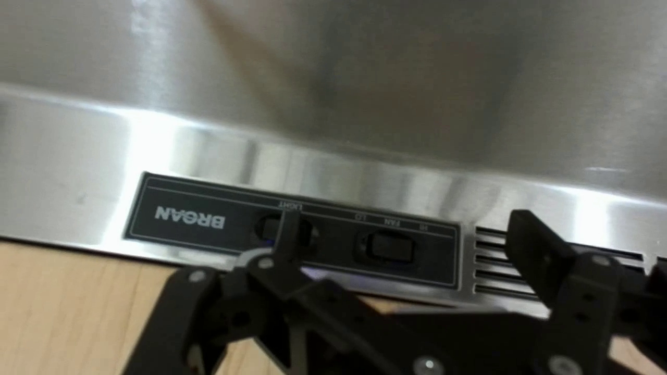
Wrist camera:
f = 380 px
depth of the switch panel at pixel [333, 245]
No need to be exact.
That's 17 centimeters.
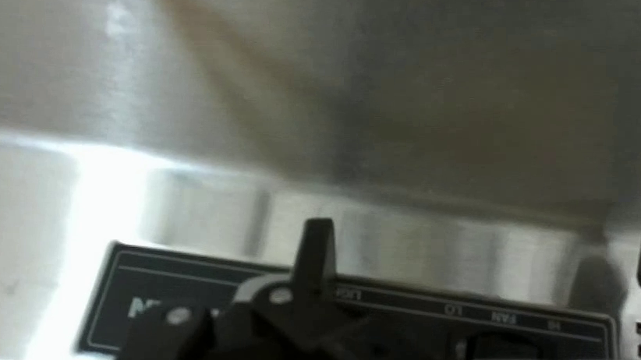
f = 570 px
depth of the fan switch at pixel [506, 345]
No need to be exact.
That's 15 centimeters.
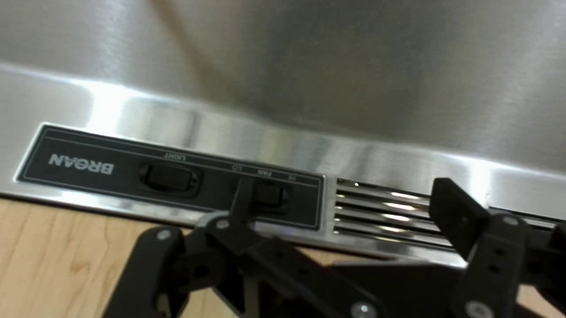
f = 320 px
depth of the black control panel at pixel [124, 194]
No need to be exact.
That's 16 centimeters.
